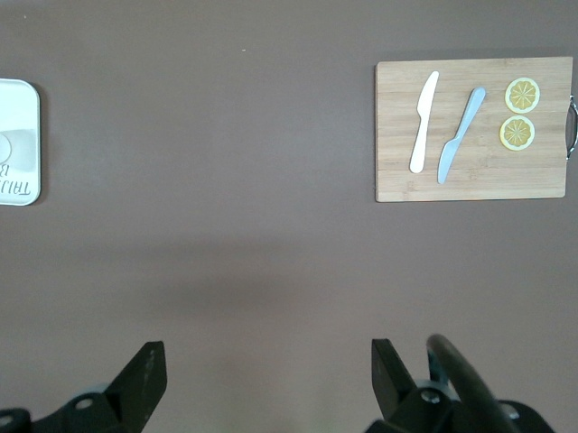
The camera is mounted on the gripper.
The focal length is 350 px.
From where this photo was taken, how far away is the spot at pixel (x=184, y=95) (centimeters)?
Somewhere near 61.0 centimeters.
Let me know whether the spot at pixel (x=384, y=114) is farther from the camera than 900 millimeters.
nope
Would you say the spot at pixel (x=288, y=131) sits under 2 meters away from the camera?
yep
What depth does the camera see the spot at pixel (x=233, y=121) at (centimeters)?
Estimated at 61.3 centimeters.
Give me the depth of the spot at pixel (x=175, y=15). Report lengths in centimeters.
Maybe 59.8 centimeters.
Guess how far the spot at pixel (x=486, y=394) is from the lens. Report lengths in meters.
0.103 meters from the camera.
